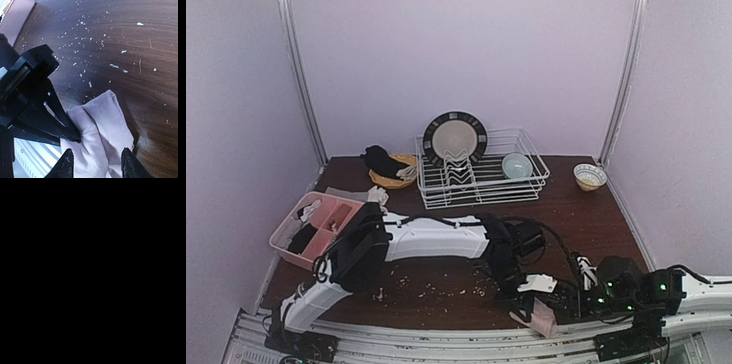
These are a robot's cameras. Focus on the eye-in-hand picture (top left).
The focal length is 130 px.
The side offset from the fingertips to the underwear @ column 105, row 125 works out to 9 mm right.
Along the gripper's pointing direction, the underwear @ column 105, row 125 lies ahead of the fingertips by 48 mm.
